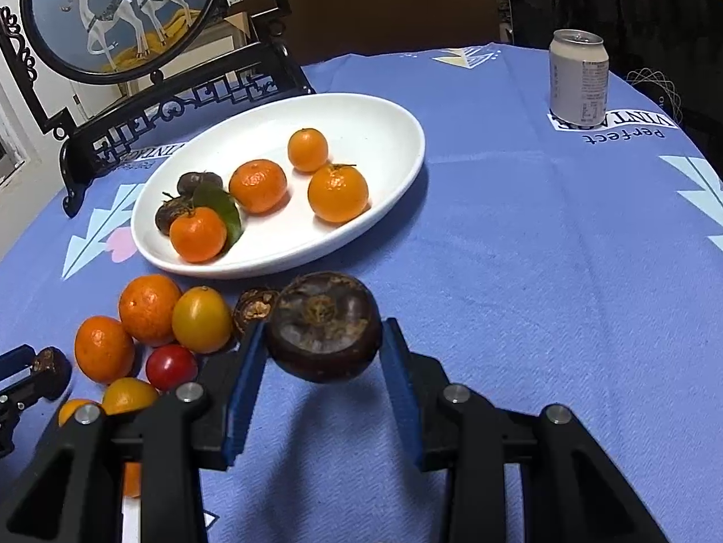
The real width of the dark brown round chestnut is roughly 0.039 metres.
